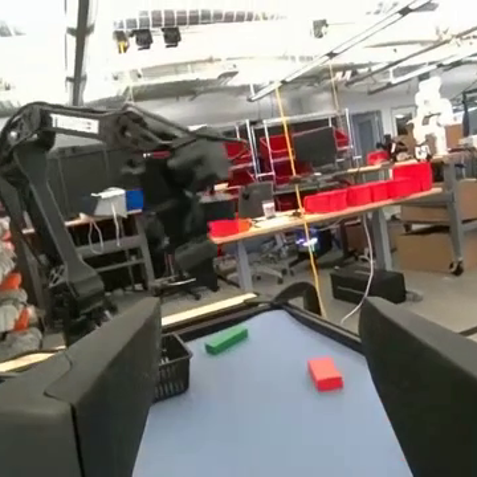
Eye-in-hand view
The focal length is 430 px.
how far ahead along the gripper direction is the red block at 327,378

31.5 centimeters.

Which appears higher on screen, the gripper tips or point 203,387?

The gripper tips.

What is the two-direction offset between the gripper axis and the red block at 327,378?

Right by 11.6 centimeters, down by 27.0 centimeters.

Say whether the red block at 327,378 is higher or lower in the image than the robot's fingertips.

Lower.

